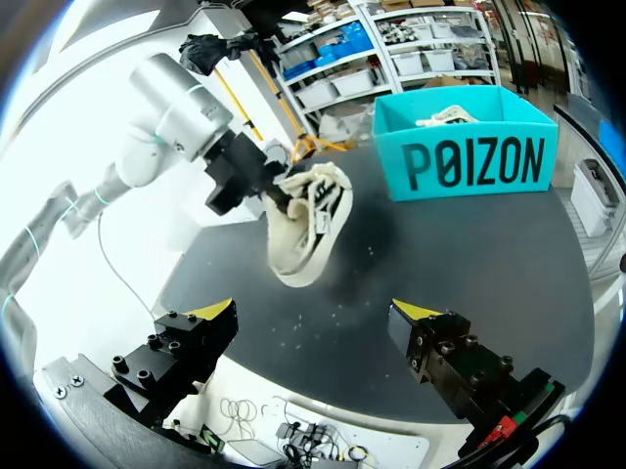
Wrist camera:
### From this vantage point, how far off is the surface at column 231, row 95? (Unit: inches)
Maybe 51.4 in.

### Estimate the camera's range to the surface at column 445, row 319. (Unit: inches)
2.9 in or so.

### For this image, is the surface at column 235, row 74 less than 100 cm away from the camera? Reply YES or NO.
NO

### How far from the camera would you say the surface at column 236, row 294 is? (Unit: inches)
Roughly 17.4 in.

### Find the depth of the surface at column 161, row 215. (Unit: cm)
Maybe 133.4 cm.

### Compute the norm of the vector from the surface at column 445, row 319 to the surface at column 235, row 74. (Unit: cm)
About 258.6 cm.

